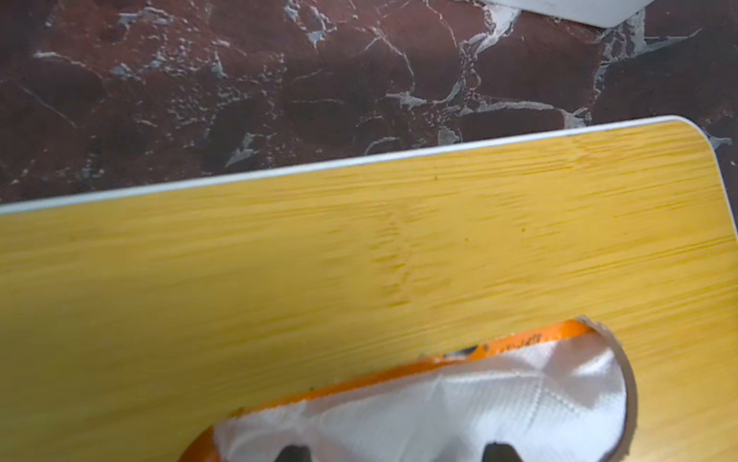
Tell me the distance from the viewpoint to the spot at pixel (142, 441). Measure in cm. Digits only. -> 9.8
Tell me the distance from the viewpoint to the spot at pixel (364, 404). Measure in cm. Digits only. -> 10.7
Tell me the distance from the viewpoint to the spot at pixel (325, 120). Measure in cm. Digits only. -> 21.1
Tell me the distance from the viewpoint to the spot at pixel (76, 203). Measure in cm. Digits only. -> 9.9
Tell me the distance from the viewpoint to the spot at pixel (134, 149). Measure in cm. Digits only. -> 19.3
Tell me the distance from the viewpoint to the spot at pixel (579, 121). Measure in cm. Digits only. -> 24.1
